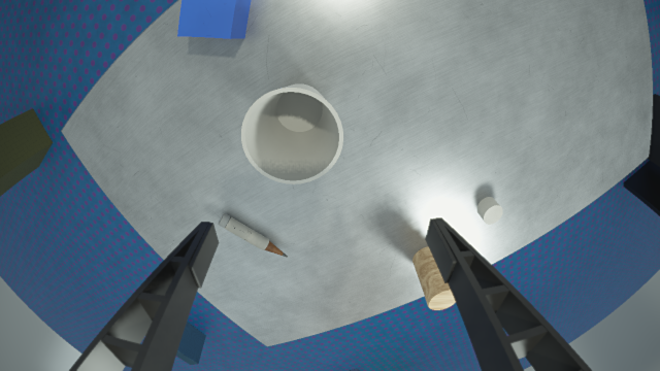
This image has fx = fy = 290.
what sideways move puts the gripper in line with the block (meters)? 0.085 m left
Pixel (506, 157) closer than 0.4 m to the fingertips? Yes
In this image, is the marker less than 0.6 m from the tips of the fingers? Yes
Is the cup sitting left or right of the fingertips? Left
